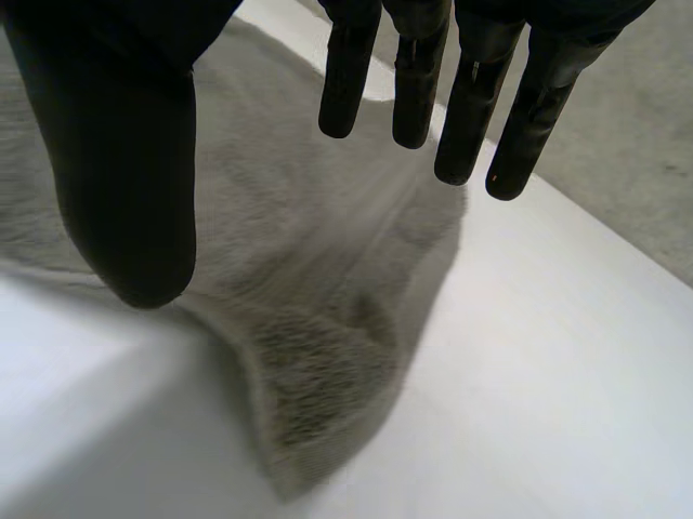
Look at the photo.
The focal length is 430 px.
The spot at (483, 441) appears at a camera distance of 21 centimeters.
The spot at (688, 303) appears at a camera distance of 53 centimeters.
The spot at (331, 228) appears at a camera distance of 29 centimeters.
The spot at (377, 386) appears at a camera distance of 21 centimeters.
The spot at (222, 487) appears at a camera distance of 14 centimeters.
The spot at (419, 494) appears at a camera distance of 17 centimeters.
From the viewpoint of this photo, the spot at (335, 380) is 20 centimeters away.
The distance from the spot at (222, 487) to the spot at (483, 441) is 13 centimeters.
